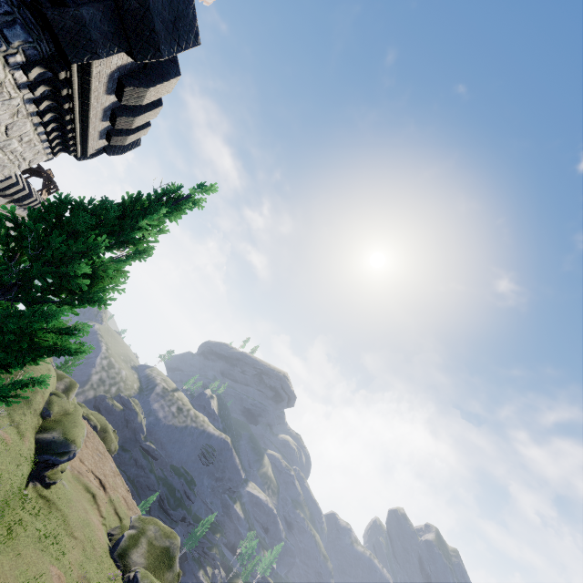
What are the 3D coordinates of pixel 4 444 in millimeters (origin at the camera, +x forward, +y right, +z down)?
(24188, -23847, 12661)

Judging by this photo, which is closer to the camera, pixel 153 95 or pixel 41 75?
pixel 41 75

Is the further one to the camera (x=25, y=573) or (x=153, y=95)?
(x=25, y=573)

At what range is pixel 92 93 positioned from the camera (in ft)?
27.1

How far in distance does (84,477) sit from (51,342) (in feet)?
169

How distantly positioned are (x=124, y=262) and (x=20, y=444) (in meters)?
34.0

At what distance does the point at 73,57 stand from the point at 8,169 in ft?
29.5

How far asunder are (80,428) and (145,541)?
1486 cm

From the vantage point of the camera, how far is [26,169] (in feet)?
123

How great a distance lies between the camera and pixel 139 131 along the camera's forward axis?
13.1 meters

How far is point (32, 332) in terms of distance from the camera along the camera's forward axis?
14.3 feet

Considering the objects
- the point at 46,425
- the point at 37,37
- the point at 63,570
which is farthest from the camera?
the point at 46,425

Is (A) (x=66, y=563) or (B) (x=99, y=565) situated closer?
(A) (x=66, y=563)

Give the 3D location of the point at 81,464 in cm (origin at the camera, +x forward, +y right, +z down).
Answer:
(4547, -3275, 2693)

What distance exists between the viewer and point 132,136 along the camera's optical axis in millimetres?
13117

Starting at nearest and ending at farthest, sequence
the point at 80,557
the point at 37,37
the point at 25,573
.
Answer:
the point at 37,37
the point at 25,573
the point at 80,557

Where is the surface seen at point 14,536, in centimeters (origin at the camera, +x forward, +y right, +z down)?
(2105, -2003, 1766)

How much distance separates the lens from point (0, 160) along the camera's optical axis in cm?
1079

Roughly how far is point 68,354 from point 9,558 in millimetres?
26571

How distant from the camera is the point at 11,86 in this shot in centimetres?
702

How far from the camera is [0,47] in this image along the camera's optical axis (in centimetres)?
588

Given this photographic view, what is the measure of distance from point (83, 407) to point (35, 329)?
75.2 metres

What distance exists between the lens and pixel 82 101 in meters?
8.77
